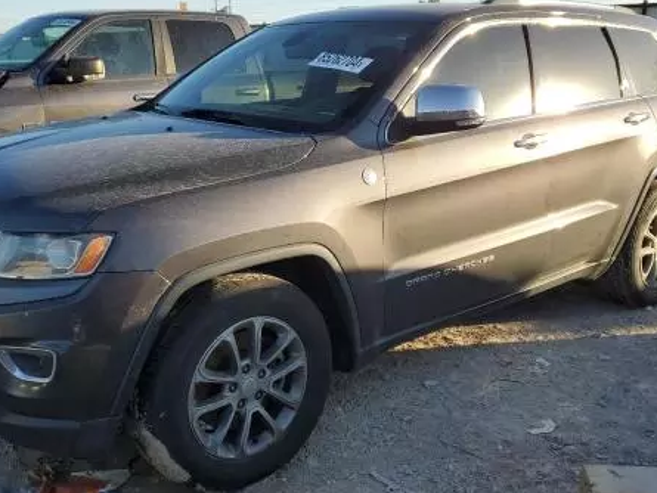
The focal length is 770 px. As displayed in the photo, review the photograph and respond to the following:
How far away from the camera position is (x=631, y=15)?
4.73 meters

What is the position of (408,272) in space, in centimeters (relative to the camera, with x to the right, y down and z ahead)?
(34, 11, 327)

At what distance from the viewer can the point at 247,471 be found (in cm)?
288

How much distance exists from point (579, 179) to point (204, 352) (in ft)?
7.70

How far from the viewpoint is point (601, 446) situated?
329 cm

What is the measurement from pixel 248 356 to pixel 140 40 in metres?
4.83

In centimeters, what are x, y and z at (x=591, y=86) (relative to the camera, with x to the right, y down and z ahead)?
(144, -88, 426)

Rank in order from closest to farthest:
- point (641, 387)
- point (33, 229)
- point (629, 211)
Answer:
1. point (33, 229)
2. point (641, 387)
3. point (629, 211)

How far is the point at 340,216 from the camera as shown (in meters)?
2.95

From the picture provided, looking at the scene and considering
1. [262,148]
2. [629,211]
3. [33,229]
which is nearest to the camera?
[33,229]

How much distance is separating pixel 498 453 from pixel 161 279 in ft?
5.36

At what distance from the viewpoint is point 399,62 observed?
3350 millimetres

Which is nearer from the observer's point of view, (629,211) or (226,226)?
(226,226)

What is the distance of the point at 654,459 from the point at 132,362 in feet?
7.05

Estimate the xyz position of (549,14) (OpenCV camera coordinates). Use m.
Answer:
(1.18, -1.24, 4.13)

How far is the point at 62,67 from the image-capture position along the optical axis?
634cm

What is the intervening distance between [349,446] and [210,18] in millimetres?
5129

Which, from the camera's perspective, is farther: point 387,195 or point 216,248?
point 387,195

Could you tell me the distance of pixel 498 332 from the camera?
14.8 ft

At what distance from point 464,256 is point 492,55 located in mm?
1009

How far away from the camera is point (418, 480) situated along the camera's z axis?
9.91 feet

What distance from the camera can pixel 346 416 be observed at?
3.51 metres
